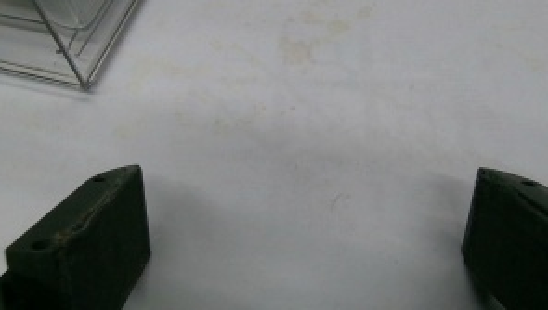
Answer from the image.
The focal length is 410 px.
Q: Where along the depth axis is pixel column 244, row 231, counting from the camera, in centimetres?
A: Approximately 10.3 cm
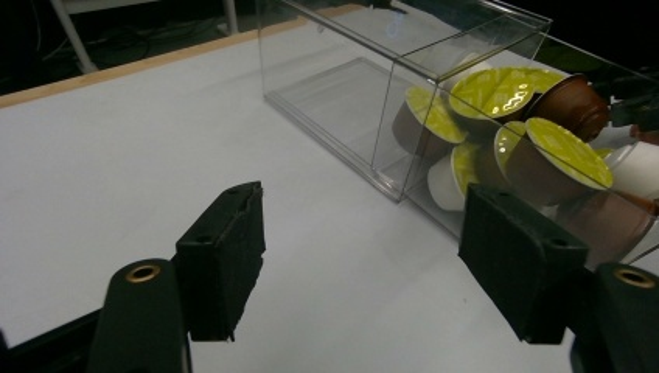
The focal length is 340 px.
Q: Where along the depth axis is pixel column 334, row 350, counting from the camera, in centimetres?
A: Approximately 22.7 cm
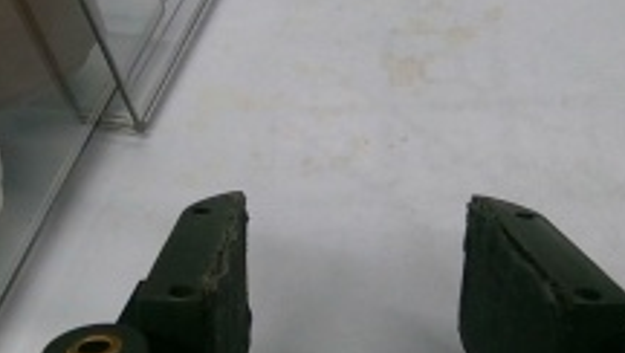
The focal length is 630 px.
Q: Where along the depth axis is pixel column 282, row 316, counting from the camera, in centimetres?
A: Approximately 12.1 cm
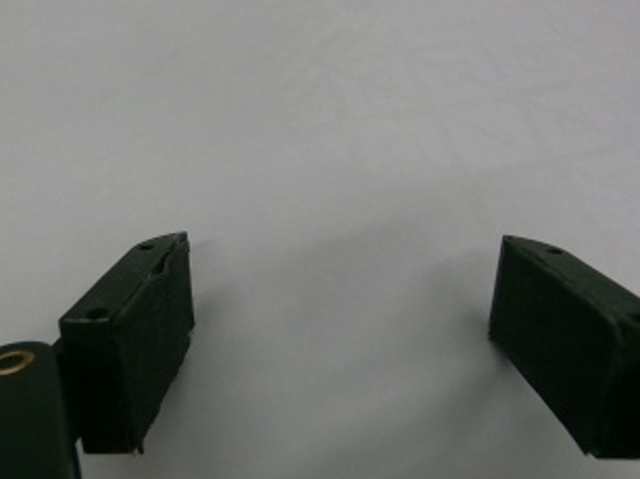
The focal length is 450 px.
Q: Where along the depth axis is pixel column 159, row 28, counting from the camera, in centimetres?
A: Approximately 19.9 cm
